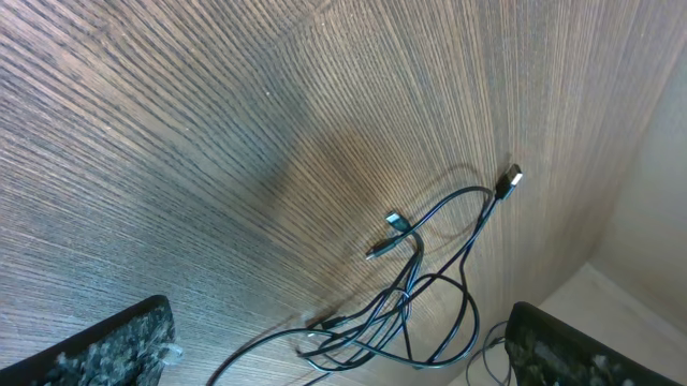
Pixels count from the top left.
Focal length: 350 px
Question: How far off is the surface at (304, 171) from whoever took this picture?
Answer: 170 millimeters

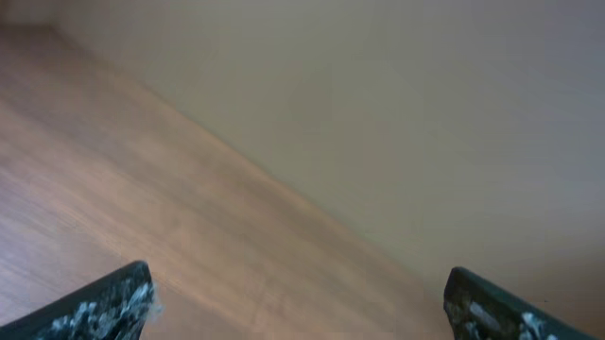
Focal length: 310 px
Question: How far off is the surface at (476, 97) from whoever took this picture?
Answer: 604 millimeters

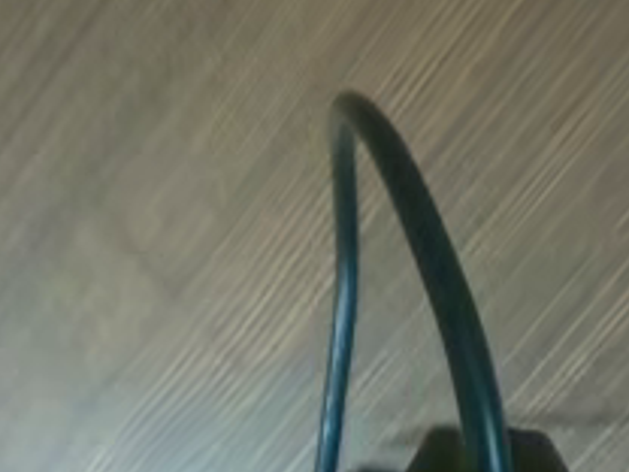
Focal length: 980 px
Question: How far off is the surface at (46, 446) from whoever took this picture?
Answer: 410 millimeters

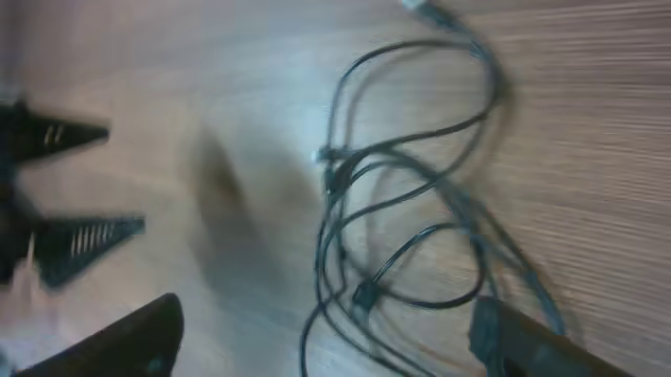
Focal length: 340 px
Question: How far off is the surface at (209, 43) from whoever took this picture?
Answer: 328 millimeters

